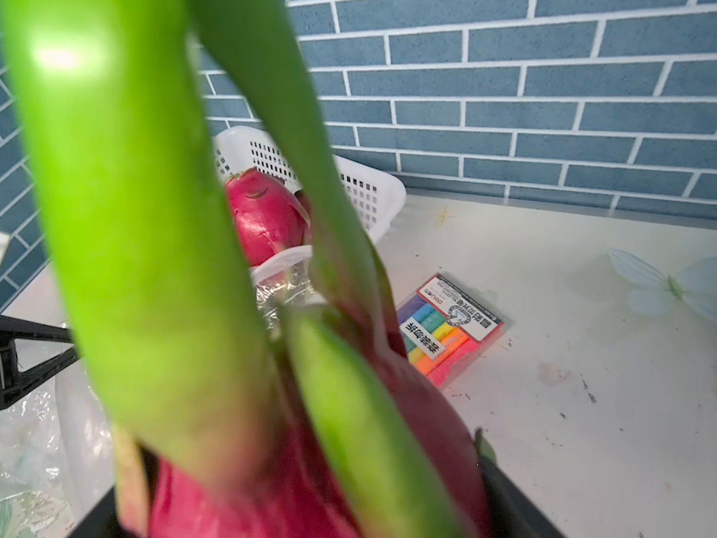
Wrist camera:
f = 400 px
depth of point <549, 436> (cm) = 40.5
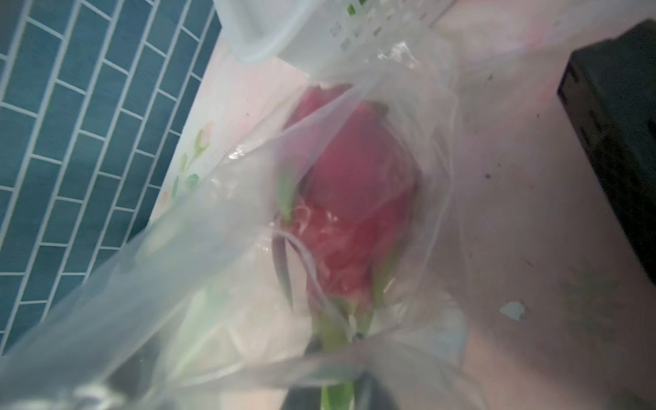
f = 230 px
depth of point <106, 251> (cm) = 50.5
